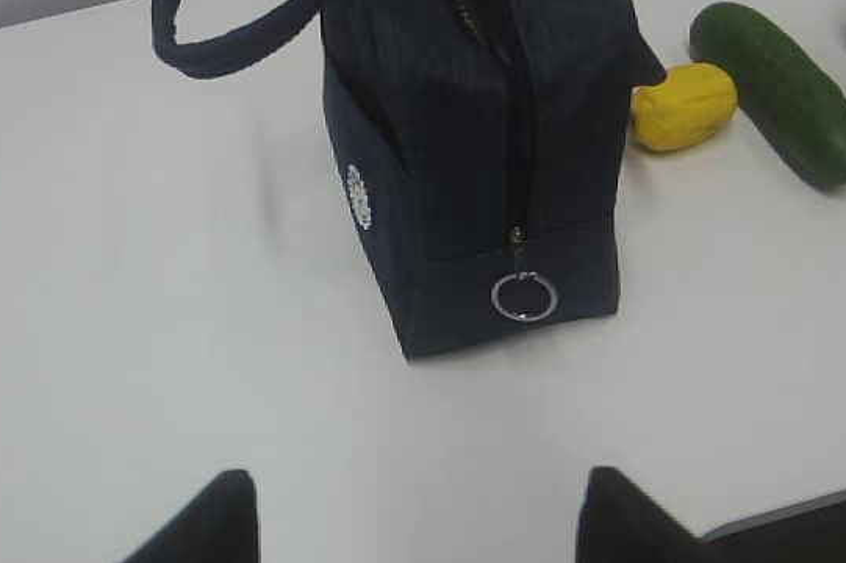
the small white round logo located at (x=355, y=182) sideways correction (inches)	left by 1
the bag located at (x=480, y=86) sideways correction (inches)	right by 1
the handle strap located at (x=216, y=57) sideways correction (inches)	left by 3
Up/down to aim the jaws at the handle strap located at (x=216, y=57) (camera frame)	up
